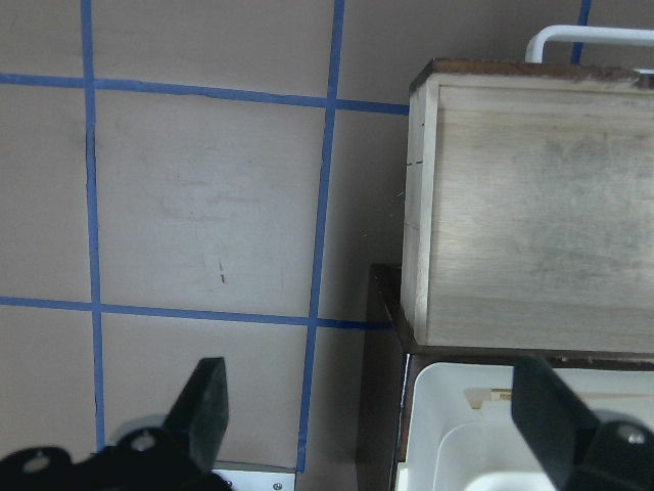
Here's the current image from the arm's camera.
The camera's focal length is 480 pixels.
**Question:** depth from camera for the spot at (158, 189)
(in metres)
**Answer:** about 0.497 metres

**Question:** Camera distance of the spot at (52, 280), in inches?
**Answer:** about 20.4 inches

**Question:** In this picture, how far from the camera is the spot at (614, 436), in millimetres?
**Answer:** about 97 millimetres

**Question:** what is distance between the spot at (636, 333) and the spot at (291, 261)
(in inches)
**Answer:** about 13.0 inches

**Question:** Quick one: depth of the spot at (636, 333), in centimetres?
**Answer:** about 40.8 centimetres

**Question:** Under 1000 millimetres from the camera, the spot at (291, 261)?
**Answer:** yep

